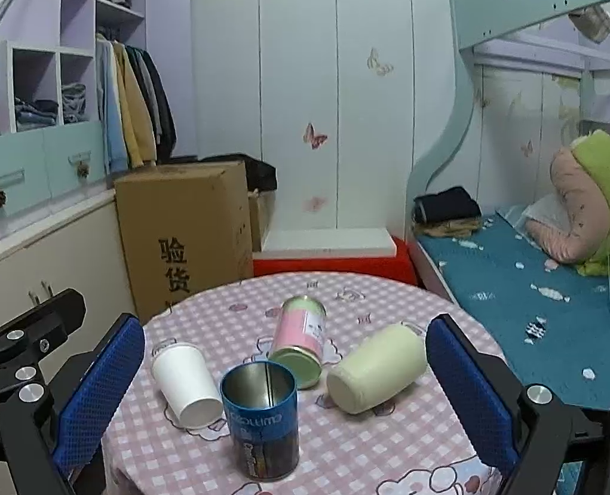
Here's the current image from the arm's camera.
how far between the pink can at pixel 300,340 and point 144,262
Report lengths in m.
roughly 1.057 m
Point to a cream cup, then give the depth in m.
377,367, 0.378 m
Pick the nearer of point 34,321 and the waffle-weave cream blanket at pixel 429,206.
I can't find the waffle-weave cream blanket in this picture.
At which pixel can you see a white paper cup, and how far away, in m?
185,391, 0.359 m
